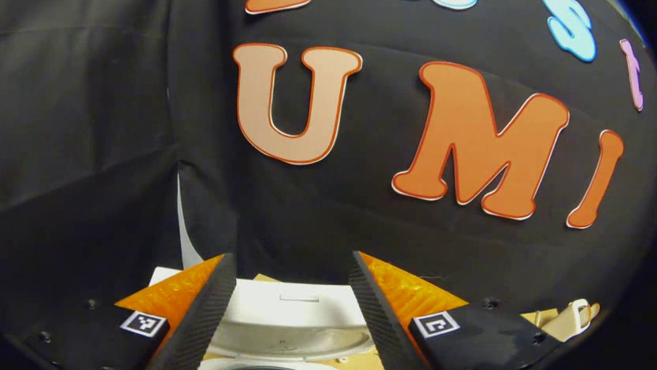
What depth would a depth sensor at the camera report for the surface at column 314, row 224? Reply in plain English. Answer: 0.667 meters.
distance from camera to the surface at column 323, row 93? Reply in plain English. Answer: 0.520 meters, roughly.
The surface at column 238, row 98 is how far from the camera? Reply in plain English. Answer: The depth is 0.637 meters.
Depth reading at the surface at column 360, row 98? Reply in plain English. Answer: Around 0.494 meters.
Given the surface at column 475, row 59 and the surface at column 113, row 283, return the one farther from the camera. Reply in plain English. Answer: The surface at column 113, row 283 is further away.
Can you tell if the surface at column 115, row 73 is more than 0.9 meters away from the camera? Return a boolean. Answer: false
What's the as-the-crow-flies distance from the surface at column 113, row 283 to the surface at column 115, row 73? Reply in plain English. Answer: 0.742 meters
